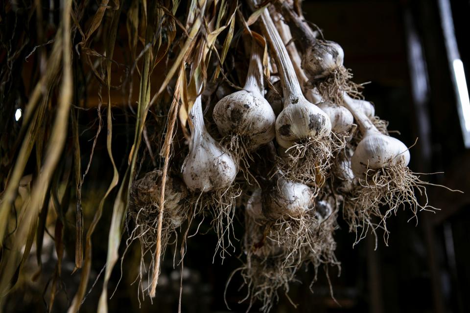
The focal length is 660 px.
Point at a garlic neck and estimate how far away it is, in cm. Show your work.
Position in the image: (282, 60)
Opposite edges: (265, 9), (295, 99)
Size in the image = √((295 − 265)² + (99 − 9)²) = 95 px
Physical size ≈ 8.9 cm
Depth = focal length × physical size / size in the image = 660 × 8.9 / 95 = 61.8 cm
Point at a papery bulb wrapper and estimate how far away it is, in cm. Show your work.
Position in the image: (246, 117)
Opposite edges: (217, 102), (274, 133)
Size in the image = √((274 − 217)² + (133 − 102)²) = 65 px
Physical size ≈ 5.7 cm
Depth = focal length × physical size / size in the image = 660 × 5.7 / 65 = 57.9 cm
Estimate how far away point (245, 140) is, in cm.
58.5
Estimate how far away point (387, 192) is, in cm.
60.2
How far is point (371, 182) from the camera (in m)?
0.605
